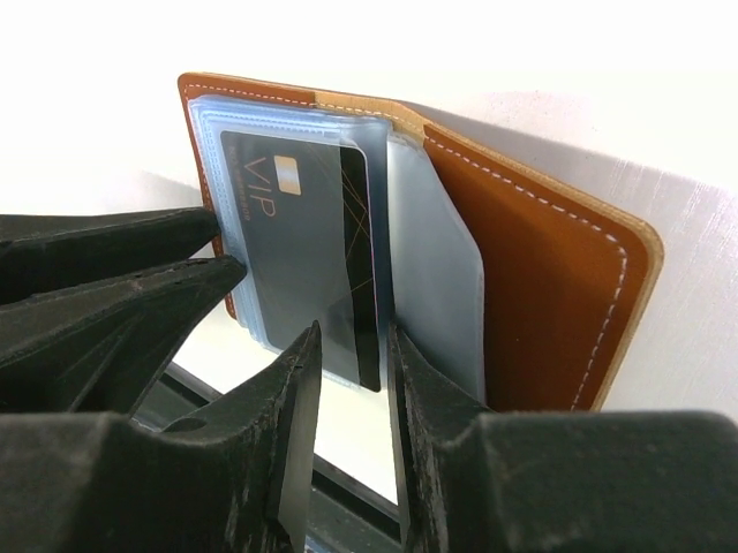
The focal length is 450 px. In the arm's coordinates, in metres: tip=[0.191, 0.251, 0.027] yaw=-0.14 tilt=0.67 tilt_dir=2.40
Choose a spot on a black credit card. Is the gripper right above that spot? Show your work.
Black credit card: pixel (298, 190)
Where the gripper would land: (356, 335)
Offset right in the picture: about -0.016 m
Offset up in the picture: about 0.048 m
Picture right, in the arm's axes = (cos(yaw), sin(yaw)) = (cos(-0.14), sin(-0.14)) = (0.990, -0.140)
Picture up, in the arm's axes = (-sin(yaw), cos(yaw)) = (0.140, 0.990)
Move = offset right * picture right + offset up * picture up = -0.016 * (0.990, -0.140) + 0.048 * (0.140, 0.990) = (-0.009, 0.050) m
Target = tip + move = (0.191, 0.251) + (-0.009, 0.050) = (0.182, 0.301) m
Length of the move = sqrt((-0.009)^2 + 0.050^2) = 0.051 m
Lined up (within 0.02 m)? 0.051 >= 0.02, so no
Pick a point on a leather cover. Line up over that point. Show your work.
Leather cover: pixel (572, 264)
Where the gripper would land: (356, 335)
Offset right in the picture: about 0.060 m
Offset up in the picture: about 0.042 m
Picture right, in the arm's axes = (cos(yaw), sin(yaw)) = (cos(-0.14), sin(-0.14)) = (0.990, -0.140)
Picture up, in the arm's axes = (-sin(yaw), cos(yaw)) = (0.140, 0.990)
Move = offset right * picture right + offset up * picture up = 0.060 * (0.990, -0.140) + 0.042 * (0.140, 0.990) = (0.065, 0.033) m
Target = tip + move = (0.191, 0.251) + (0.065, 0.033) = (0.256, 0.284) m
Length of the move = sqrt(0.065^2 + 0.033^2) = 0.073 m
Lined up already (within 0.02 m)? 0.073 >= 0.02, so no
